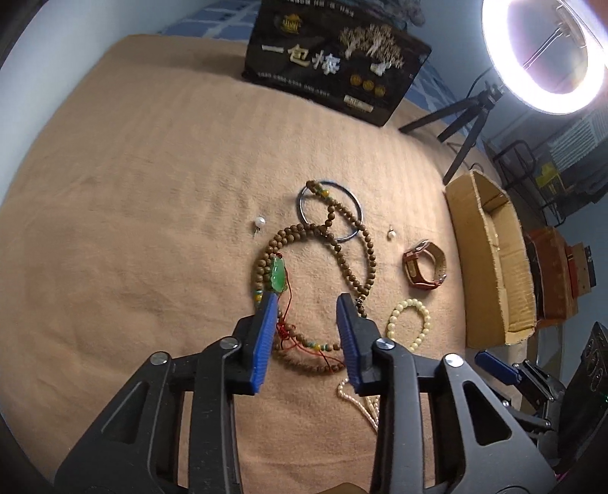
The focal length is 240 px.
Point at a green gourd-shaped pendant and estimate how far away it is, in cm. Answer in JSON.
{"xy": [277, 273], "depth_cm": 19.2}
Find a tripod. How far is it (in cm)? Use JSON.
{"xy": [475, 107], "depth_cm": 26.0}
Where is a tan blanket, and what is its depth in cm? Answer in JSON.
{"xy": [129, 249], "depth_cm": 15.8}
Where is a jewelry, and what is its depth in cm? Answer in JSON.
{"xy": [417, 280], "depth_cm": 23.3}
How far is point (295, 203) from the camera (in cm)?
22.8
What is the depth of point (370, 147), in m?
0.30
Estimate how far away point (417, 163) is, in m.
0.33
